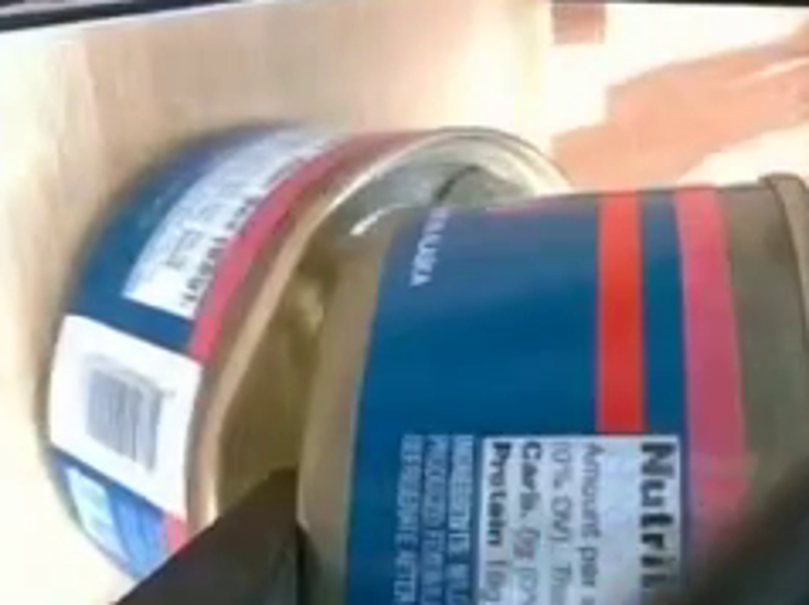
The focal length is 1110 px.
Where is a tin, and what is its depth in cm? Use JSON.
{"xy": [178, 375], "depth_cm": 13.3}
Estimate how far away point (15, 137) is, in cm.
14.7
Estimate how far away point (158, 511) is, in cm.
13.7
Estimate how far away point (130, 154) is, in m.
0.161
